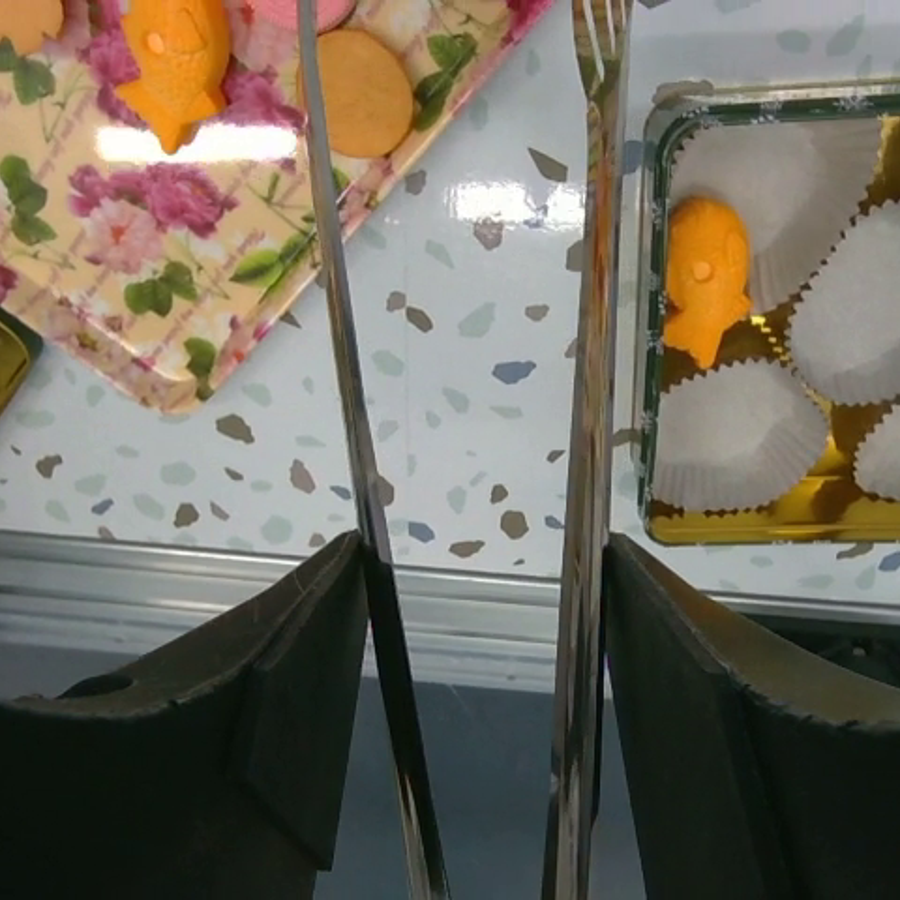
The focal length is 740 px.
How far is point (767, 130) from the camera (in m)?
0.259
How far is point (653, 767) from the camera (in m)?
0.102
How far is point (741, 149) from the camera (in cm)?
26.4
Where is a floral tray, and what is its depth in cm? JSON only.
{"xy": [141, 257], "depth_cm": 31.0}
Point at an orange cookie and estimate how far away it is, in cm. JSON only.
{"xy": [366, 83], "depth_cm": 25.9}
